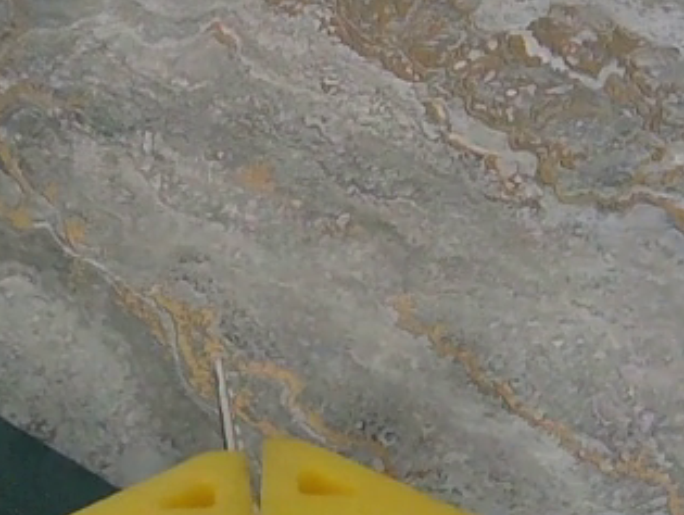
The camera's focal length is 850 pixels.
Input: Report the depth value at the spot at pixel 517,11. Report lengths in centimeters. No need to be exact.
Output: It's about 21 centimeters away.
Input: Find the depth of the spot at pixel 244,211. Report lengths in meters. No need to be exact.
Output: Estimated at 0.20 meters.
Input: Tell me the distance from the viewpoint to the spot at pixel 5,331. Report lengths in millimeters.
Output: 206 millimeters, roughly.
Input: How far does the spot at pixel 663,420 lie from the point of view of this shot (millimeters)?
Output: Estimated at 190 millimeters.
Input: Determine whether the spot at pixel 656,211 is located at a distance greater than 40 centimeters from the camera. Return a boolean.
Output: False
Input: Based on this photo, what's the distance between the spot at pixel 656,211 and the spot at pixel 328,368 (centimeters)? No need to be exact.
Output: ~8 centimeters
